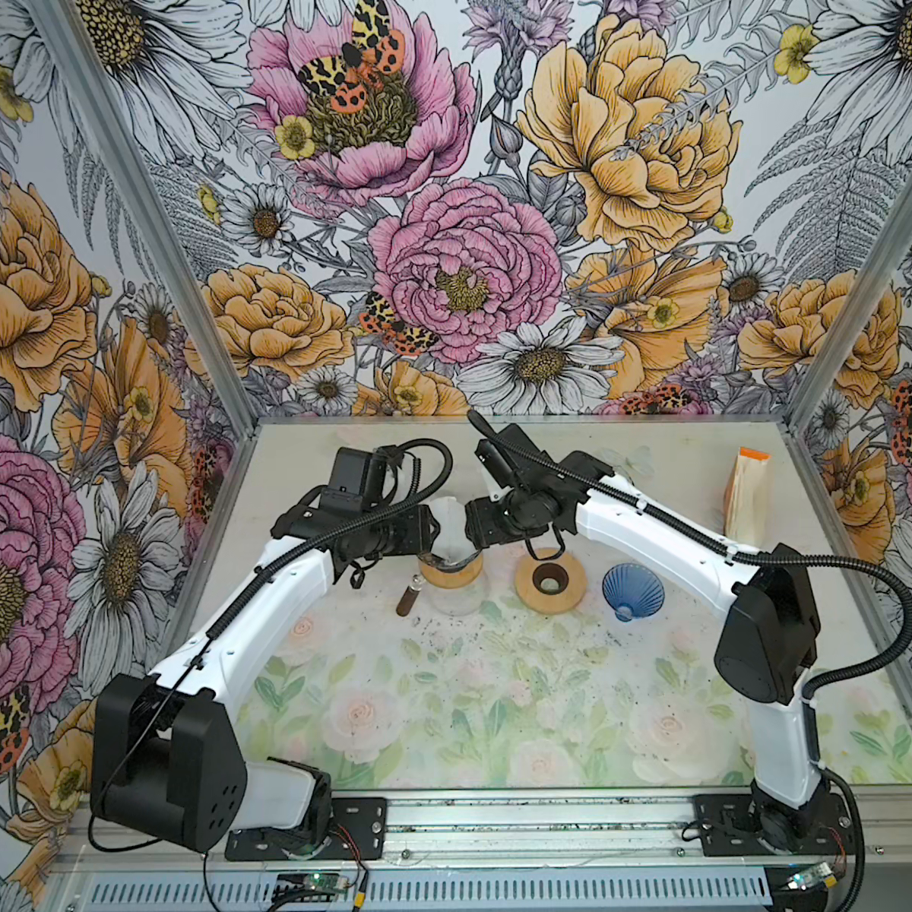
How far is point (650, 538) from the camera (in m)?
0.561
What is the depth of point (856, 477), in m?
1.086
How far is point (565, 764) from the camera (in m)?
0.811
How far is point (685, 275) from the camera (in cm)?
102.9
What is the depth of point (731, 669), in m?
0.545
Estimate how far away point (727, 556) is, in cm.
52.8
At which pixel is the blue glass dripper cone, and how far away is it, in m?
(629, 600), 0.950 m
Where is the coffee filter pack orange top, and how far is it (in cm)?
(743, 505), 100.3 cm
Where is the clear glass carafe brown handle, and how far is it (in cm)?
(449, 594), 96.6 cm
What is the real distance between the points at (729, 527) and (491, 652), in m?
0.470
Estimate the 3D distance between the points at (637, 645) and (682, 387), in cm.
57.7
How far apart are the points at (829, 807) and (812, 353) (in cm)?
80.8
